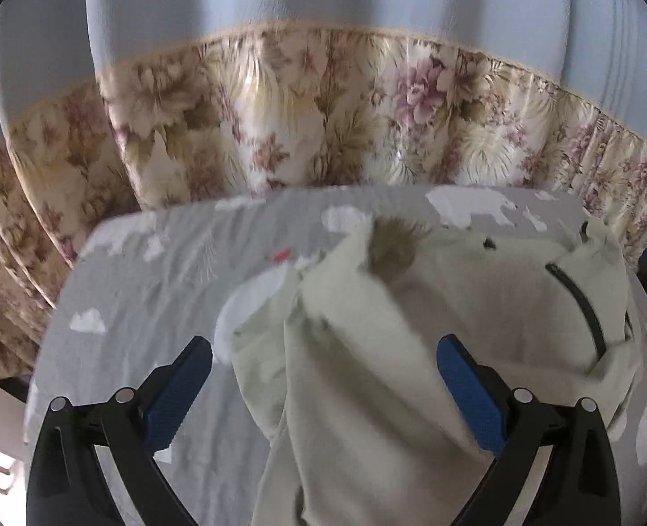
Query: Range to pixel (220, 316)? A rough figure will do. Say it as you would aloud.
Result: Twenty-six centimetres.
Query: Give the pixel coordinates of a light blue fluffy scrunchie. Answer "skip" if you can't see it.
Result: skip
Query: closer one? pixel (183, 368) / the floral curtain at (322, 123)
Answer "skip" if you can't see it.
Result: Pixel (183, 368).
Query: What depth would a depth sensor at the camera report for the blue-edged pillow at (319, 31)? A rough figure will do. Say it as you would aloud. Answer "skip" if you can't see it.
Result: skip
